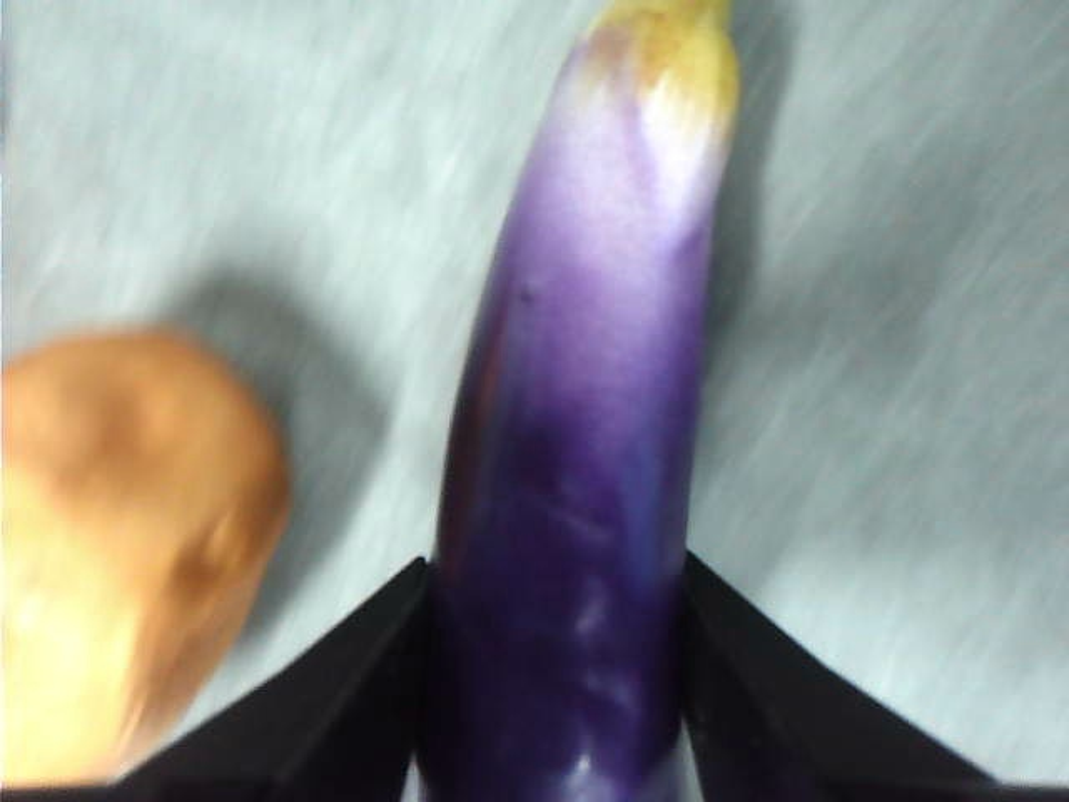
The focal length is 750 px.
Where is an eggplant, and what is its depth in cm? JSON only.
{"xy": [565, 488], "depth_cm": 8.7}
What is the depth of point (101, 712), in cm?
11.0
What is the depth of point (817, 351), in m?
0.119
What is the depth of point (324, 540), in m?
0.148
